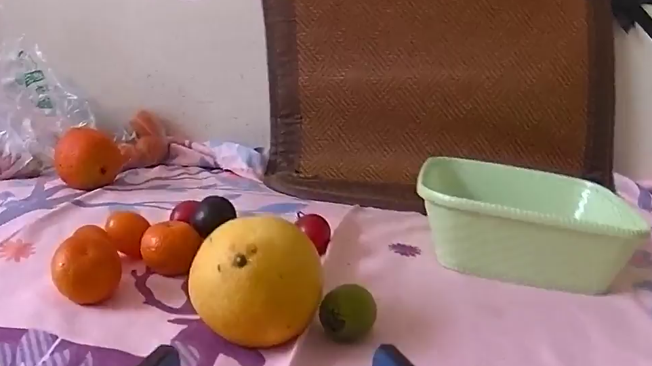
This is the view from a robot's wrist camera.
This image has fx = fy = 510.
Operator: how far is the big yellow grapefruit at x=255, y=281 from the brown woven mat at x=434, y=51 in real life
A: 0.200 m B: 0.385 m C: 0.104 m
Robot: B
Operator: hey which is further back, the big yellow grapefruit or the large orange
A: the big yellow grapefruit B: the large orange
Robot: B
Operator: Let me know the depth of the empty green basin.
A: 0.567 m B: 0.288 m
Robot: B
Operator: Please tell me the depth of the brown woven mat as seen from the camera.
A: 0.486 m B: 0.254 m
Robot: A
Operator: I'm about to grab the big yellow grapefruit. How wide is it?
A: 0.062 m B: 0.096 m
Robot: A
